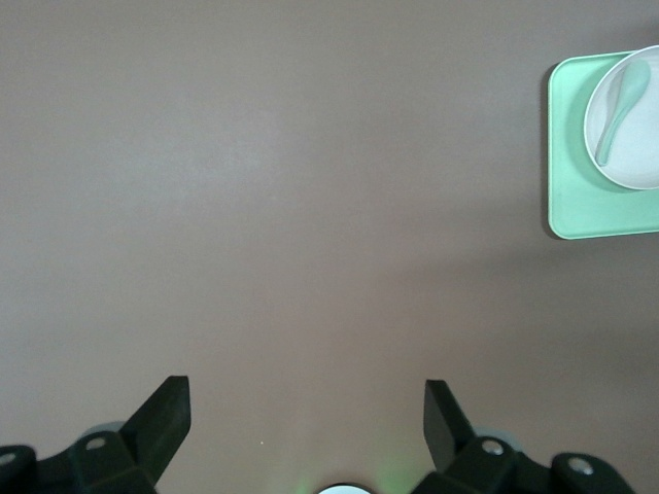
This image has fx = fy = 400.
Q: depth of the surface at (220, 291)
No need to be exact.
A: 66 centimeters
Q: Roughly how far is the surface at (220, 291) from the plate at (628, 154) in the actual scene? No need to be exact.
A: 66 centimeters
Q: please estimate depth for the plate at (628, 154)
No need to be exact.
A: 59 centimeters
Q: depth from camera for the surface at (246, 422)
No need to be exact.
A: 70 centimeters
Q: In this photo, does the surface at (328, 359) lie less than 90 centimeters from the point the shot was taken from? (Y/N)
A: Y
